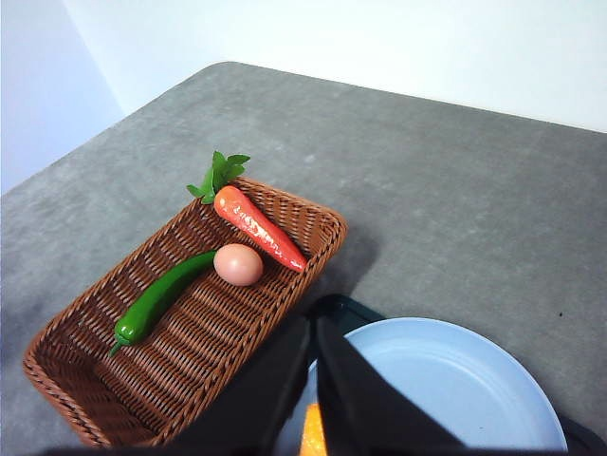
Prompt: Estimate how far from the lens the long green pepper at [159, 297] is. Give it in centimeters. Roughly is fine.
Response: around 44 cm

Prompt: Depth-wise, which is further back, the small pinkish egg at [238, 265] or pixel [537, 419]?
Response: the small pinkish egg at [238, 265]

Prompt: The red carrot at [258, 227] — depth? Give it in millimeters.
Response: around 466 mm

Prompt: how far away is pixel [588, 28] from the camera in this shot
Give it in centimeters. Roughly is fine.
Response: around 48 cm

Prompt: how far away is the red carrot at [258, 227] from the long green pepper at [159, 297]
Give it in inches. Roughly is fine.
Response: around 5 in

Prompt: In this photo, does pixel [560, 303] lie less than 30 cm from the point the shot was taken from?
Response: no

